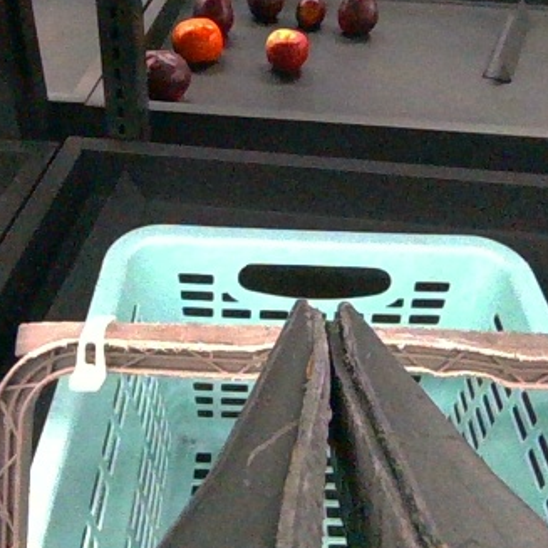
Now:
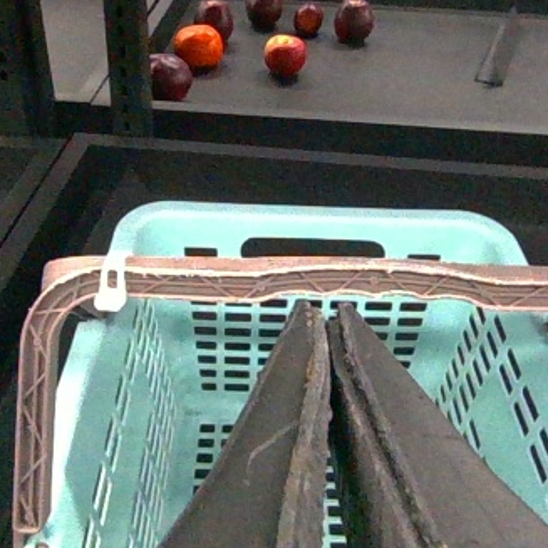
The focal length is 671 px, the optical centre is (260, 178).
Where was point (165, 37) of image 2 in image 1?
[163, 30]
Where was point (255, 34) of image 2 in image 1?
[256, 26]
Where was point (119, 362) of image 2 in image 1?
[108, 406]
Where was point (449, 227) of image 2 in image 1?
[460, 254]
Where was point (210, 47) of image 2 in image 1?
[209, 42]
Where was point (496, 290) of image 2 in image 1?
[520, 366]
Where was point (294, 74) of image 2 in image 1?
[296, 70]
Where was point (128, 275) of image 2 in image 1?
[108, 349]
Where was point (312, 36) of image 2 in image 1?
[315, 28]
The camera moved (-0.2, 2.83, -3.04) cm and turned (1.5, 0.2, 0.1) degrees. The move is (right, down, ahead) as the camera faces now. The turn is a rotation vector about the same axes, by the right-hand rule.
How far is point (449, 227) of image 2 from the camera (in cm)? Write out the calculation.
In image 1: (460, 254)
Lens distortion: small
Corrected for the turn = (460, 254) rotated by (-1.5, -0.2, -0.1) degrees = (458, 271)
Parallax in y = 271 - 227 = 44 px
Pixels from centre = 271 - 178 = 93 px
Depth = (focal length × move down - pixels from centre × move ahead) / parallax = (671 × 2.83 - 93 × (-3.04)) / 44 = (1898.93 - (-282.72)) / 44 = 2181.65 / 44 = 49.6 cm
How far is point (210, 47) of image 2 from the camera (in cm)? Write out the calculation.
In image 1: (209, 42)
Lens distortion: small
Corrected for the turn = (209, 42) rotated by (-1.5, -0.2, -0.1) degrees = (207, 60)
Parallax in y = 60 - 47 = 13 px
Pixels from centre = 60 - 178 = -118 px
Depth = (focal length × move down - pixels from centre × move ahead) / parallax = (671 × 2.83 - (-118) × (-3.04)) / 13 = (1898.93 - 358.72) / 13 = 1540.21 / 13 = 118.5 cm
